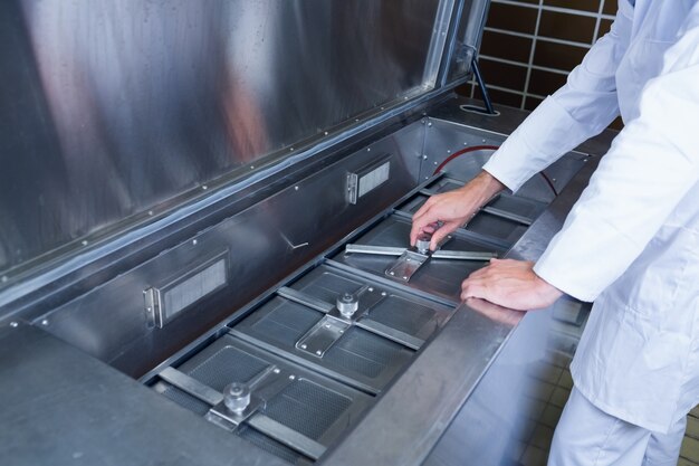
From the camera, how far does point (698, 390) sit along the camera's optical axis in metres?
1.11

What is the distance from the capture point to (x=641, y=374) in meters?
1.05

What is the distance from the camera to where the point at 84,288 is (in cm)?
88

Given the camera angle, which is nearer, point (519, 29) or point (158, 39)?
point (158, 39)

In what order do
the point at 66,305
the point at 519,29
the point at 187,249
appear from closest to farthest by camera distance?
the point at 66,305 < the point at 187,249 < the point at 519,29

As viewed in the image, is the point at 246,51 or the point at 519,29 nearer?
the point at 246,51

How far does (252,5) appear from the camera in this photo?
109cm

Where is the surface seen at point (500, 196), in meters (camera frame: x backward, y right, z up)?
(-1.73, 0.41, 0.10)

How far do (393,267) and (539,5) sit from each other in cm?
154

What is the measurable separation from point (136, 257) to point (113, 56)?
0.29 meters

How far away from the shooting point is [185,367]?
1.03m

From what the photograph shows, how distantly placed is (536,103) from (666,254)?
1.69m

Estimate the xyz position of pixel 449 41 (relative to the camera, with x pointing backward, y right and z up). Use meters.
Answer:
(-1.78, 0.28, 0.54)

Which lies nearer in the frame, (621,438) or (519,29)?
(621,438)

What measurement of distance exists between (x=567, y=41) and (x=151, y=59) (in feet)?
6.21

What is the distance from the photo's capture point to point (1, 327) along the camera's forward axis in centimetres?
77

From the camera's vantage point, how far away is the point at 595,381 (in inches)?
43.0

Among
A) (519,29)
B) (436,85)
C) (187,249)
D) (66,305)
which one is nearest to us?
(66,305)

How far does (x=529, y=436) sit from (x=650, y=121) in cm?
69

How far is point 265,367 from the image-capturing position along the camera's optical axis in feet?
3.41

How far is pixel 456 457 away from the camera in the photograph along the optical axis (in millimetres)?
792

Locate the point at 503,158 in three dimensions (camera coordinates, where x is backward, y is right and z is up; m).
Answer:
(-1.31, 0.32, 0.15)

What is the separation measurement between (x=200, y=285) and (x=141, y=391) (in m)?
0.39
